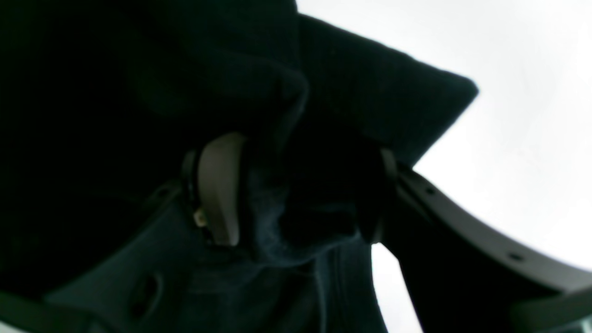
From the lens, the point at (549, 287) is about 0.04 m away.
